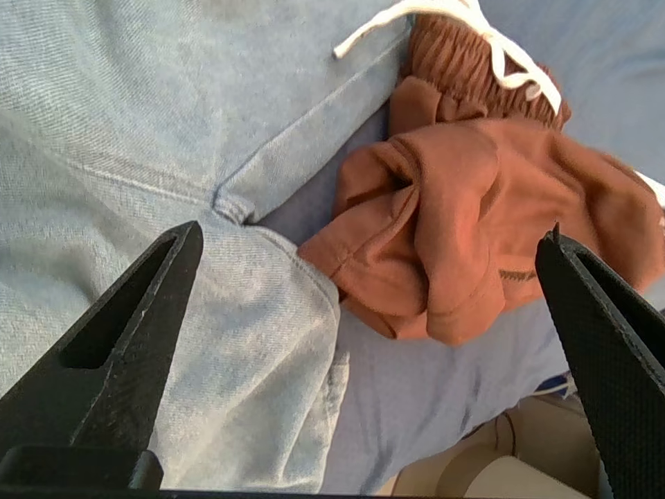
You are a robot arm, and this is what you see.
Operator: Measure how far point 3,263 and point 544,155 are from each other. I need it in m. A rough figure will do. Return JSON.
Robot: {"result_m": 0.29}
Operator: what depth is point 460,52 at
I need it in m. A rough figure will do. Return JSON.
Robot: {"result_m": 0.28}
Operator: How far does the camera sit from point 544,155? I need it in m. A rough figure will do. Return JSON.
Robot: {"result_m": 0.28}
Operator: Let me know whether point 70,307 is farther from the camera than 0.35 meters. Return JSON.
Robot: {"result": false}
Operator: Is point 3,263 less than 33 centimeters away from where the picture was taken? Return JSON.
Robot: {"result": true}
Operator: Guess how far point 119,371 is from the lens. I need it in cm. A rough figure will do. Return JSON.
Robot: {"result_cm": 8}
